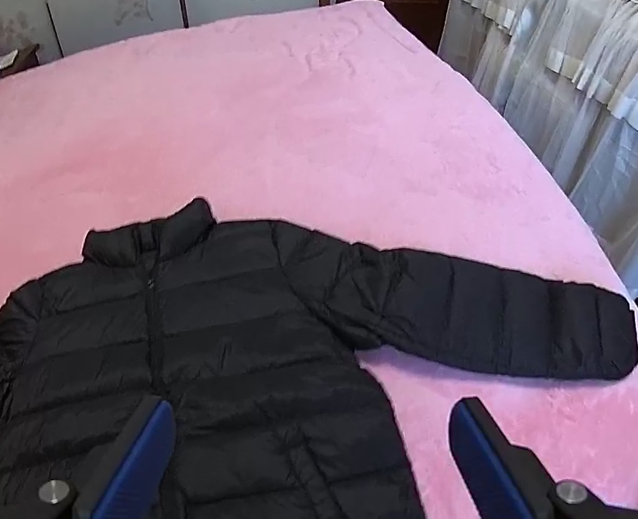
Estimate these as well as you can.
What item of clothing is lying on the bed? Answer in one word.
Jacket
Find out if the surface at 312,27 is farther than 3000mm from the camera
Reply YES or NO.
NO
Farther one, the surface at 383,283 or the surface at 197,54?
the surface at 197,54
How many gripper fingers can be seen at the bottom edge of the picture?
There are two gripper fingers.
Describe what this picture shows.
A black quilted jacket is spread out on a bed with a pink cover, with sheer curtains at the right and two blue and black gripper fingers in the foreground.
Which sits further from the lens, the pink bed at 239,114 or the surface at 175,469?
the pink bed at 239,114
